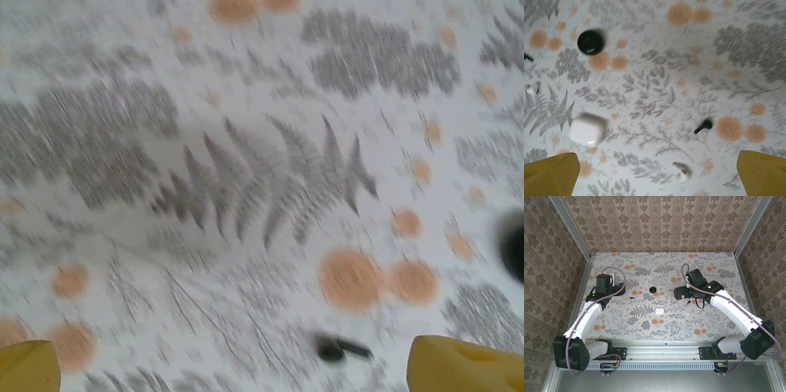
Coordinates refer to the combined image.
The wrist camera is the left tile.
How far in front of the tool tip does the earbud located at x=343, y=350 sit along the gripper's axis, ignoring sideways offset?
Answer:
11.3 centimetres
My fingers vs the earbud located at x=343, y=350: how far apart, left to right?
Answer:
right 6.7 centimetres
